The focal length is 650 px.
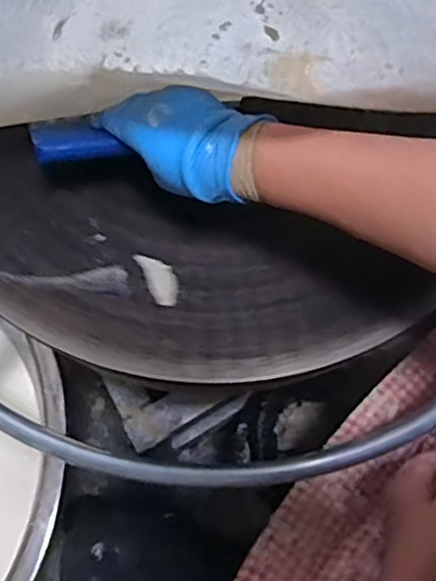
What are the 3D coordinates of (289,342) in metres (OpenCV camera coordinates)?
(0.056, 0.039, 0.521)

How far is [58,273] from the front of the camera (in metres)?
0.538

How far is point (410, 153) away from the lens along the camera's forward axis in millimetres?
386

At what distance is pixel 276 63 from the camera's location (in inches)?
23.89

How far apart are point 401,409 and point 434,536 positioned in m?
0.174

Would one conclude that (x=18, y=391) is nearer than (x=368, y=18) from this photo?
No

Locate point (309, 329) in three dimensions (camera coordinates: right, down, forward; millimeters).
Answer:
(72, 30, 525)

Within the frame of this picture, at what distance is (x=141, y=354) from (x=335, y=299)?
0.161 metres

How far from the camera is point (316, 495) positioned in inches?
23.62

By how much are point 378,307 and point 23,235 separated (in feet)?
0.984

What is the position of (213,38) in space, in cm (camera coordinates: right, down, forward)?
(-0.4, -24.9, 61.9)

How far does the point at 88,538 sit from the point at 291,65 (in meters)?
0.467

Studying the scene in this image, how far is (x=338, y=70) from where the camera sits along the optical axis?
23.47 inches

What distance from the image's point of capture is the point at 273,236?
1.804ft

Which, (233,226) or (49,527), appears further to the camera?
(49,527)

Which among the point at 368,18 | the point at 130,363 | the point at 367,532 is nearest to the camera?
the point at 130,363

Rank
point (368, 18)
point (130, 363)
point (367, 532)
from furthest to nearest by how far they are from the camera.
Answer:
point (368, 18), point (367, 532), point (130, 363)

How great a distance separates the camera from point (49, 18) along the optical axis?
2.034 ft

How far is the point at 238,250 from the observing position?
0.544 m

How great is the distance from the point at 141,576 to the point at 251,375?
192 mm

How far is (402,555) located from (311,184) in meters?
0.265

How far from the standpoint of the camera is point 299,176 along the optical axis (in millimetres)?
404

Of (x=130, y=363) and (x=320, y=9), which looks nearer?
(x=130, y=363)
